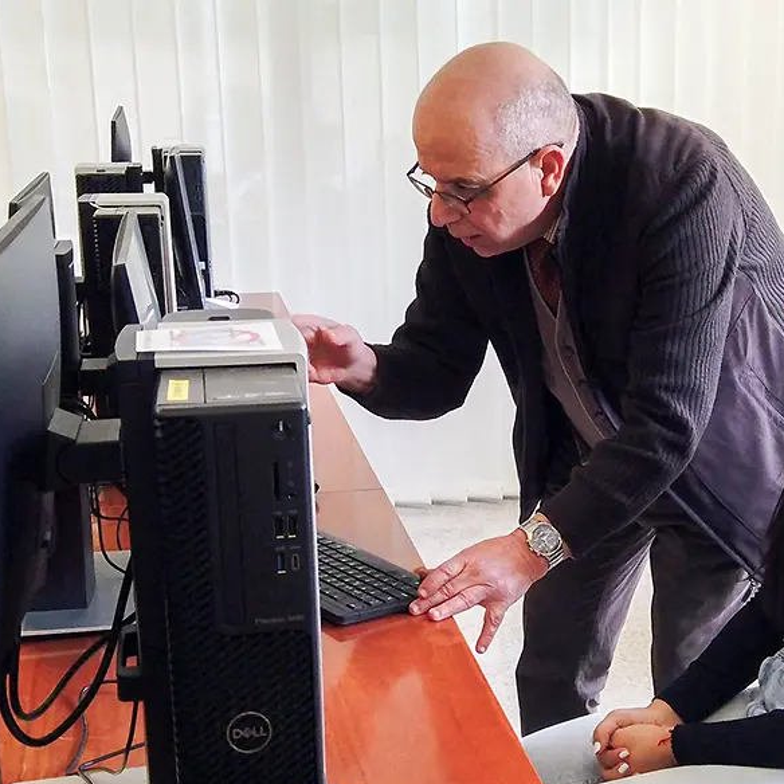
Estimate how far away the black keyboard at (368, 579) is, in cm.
149.9
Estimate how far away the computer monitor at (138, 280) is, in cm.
111.5
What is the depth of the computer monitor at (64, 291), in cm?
134.4
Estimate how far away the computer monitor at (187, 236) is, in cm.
218.9
